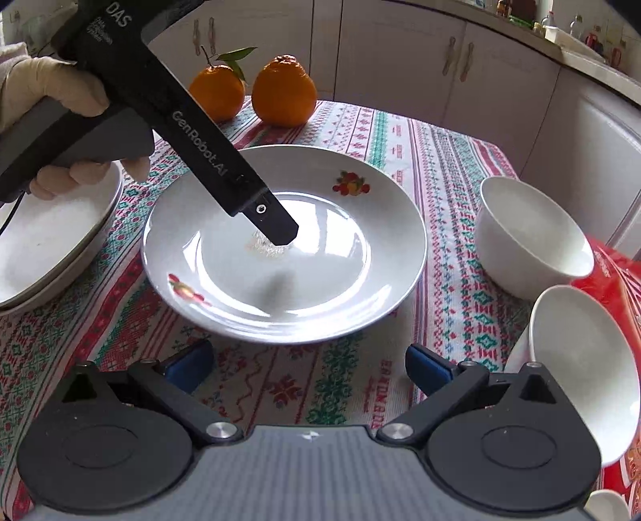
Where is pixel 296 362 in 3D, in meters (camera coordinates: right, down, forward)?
(-0.007, 0.047, 0.154)

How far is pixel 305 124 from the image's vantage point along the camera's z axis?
349 millimetres

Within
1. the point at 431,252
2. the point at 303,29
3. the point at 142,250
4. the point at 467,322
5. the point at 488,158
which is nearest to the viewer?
the point at 142,250

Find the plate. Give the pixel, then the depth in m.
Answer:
(341, 281), 0.188 m

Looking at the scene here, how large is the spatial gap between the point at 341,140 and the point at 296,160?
119 millimetres

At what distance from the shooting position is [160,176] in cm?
26.3

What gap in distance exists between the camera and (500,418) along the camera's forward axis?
0.175ft

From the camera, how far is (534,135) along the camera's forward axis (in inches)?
30.01

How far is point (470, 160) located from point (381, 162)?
0.146 m

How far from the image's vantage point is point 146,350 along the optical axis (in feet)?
0.490

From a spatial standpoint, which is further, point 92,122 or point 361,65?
point 361,65

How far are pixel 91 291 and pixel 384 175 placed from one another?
0.776ft

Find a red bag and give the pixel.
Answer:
[617,281]

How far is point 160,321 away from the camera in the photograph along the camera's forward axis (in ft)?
0.532

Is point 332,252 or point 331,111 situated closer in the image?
point 332,252

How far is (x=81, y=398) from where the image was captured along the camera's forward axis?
6.2 cm

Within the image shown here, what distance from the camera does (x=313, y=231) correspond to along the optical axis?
8.44 inches

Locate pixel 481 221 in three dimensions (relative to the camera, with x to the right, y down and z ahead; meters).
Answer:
(0.121, -0.038, 0.184)
